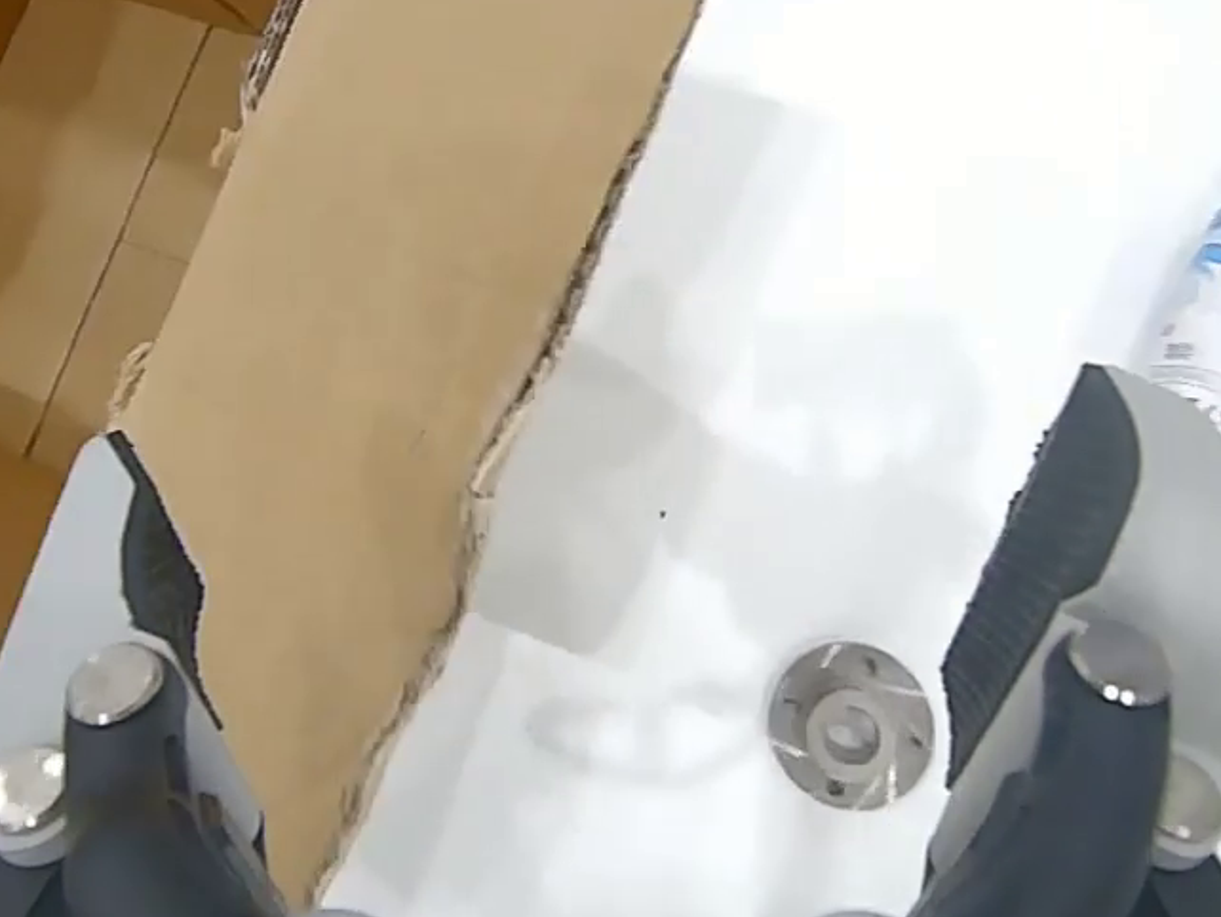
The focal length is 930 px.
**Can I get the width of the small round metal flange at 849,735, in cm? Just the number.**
5.5

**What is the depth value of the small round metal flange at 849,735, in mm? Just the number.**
318

